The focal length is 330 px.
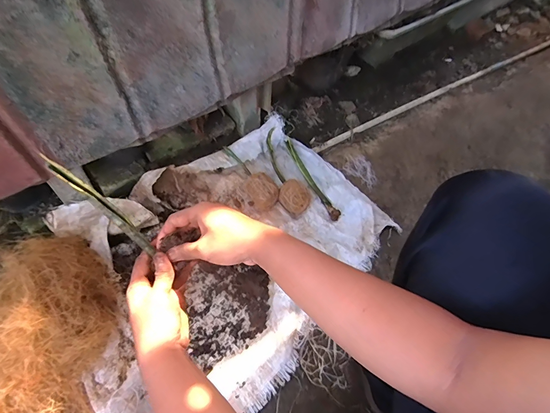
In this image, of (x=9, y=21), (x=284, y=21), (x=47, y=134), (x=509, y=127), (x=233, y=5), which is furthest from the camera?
(x=509, y=127)

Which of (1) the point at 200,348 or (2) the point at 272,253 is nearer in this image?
(2) the point at 272,253

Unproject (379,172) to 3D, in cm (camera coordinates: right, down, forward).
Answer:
(31.0, -10.3, 98.9)

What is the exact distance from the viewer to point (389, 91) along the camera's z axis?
117.7cm

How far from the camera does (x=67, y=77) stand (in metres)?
0.52

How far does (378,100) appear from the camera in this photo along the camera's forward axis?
1.18 meters

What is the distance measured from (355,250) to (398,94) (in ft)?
2.14

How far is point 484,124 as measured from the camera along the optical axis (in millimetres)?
1119

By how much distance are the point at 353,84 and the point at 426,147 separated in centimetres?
34.7

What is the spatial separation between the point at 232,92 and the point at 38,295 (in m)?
0.56

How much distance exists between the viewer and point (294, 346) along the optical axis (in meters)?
0.70

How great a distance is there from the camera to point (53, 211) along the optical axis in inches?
29.76

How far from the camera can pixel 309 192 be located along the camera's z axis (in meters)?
0.94

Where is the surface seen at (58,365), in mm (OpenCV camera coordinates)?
(-387, 283, 560)

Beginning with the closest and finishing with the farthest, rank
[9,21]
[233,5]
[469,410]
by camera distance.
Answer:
[469,410], [9,21], [233,5]

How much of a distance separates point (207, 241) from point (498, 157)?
1.02 meters

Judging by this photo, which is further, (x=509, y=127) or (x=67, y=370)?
(x=509, y=127)

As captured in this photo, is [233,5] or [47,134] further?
[233,5]

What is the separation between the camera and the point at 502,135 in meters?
1.09

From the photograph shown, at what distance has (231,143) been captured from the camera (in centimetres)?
102.0

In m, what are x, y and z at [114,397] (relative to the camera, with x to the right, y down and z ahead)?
(-0.303, 0.361, 0.597)

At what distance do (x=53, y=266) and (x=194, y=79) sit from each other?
1.508 ft

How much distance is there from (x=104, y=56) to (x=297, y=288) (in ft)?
1.59
